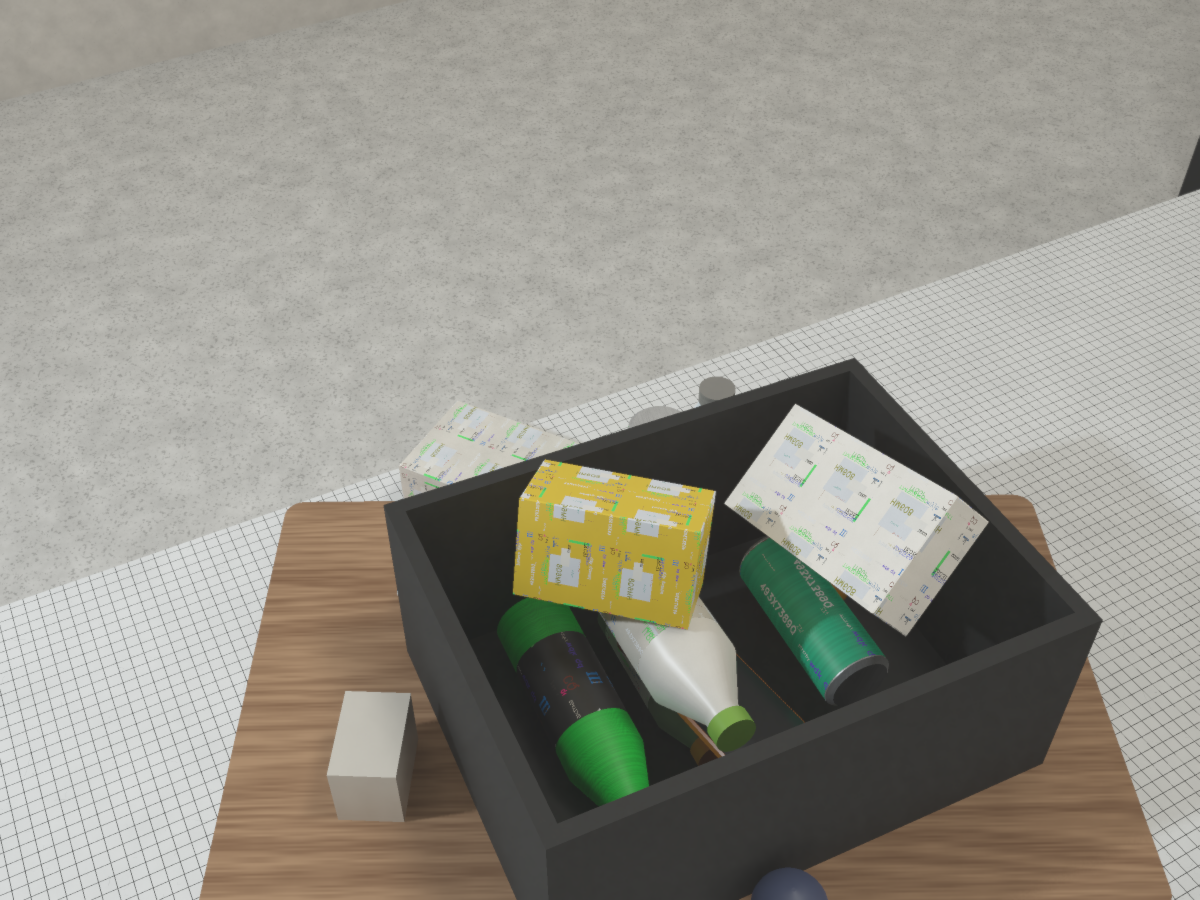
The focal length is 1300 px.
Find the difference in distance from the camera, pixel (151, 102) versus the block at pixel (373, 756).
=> 2150 mm
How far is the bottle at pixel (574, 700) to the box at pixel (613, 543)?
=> 137 mm
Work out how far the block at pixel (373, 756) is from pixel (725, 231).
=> 1928 mm
